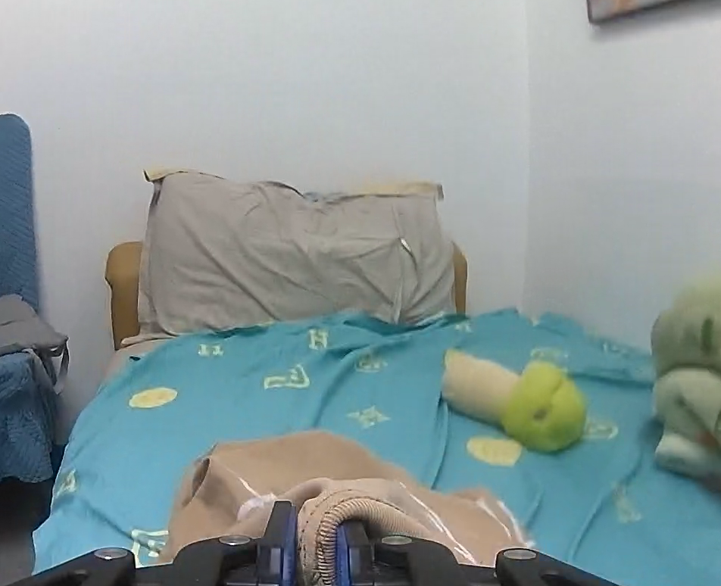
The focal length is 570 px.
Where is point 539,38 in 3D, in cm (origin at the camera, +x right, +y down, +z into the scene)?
(50.1, -72.1, 140.5)

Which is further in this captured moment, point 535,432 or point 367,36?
point 367,36

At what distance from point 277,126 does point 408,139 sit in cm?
33.0

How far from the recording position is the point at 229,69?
4.104 ft

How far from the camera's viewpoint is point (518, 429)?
0.65 m

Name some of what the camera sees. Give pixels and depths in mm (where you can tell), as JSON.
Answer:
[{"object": "tan shirt", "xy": [348, 481]}, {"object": "grey pillow", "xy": [294, 253], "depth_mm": 1137}, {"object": "turquoise patterned sheet", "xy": [309, 382], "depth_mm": 796}]

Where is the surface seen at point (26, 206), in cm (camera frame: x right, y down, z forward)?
(-77.3, -23.2, 115.5)

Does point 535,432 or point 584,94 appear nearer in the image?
point 535,432

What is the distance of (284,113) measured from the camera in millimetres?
1304

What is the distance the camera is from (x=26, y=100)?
112.4 centimetres

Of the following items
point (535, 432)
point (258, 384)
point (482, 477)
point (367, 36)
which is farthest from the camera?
point (367, 36)

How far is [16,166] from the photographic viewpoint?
113.0 centimetres

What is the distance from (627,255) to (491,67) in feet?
2.07

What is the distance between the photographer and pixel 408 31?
1.36 meters

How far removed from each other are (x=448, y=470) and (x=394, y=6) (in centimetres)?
121.5

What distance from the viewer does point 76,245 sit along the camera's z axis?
47.75 inches

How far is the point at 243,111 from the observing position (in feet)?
4.18

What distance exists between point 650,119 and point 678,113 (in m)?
0.09
